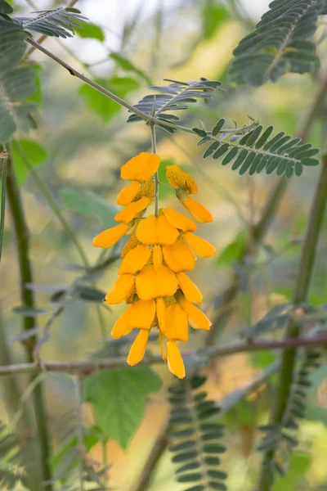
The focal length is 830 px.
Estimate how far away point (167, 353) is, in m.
0.358
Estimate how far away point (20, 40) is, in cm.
33.4
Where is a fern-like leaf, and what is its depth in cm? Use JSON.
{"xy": [289, 423], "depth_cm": 51.3}
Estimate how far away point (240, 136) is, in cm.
35.9
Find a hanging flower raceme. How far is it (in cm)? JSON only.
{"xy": [157, 262], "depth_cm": 35.0}
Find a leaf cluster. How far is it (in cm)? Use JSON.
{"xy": [258, 150], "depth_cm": 36.0}
